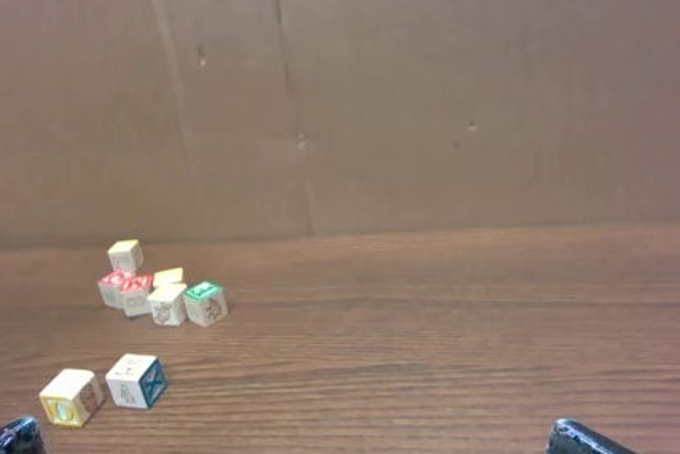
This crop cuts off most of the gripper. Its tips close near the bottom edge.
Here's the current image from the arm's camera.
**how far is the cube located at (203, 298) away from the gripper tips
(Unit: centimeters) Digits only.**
40.3

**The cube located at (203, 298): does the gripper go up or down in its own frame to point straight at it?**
down

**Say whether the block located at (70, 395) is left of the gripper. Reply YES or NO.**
YES

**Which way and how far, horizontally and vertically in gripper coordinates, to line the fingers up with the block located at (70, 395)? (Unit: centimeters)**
left: 16.7, then down: 18.3

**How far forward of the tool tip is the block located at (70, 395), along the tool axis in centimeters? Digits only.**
23.5

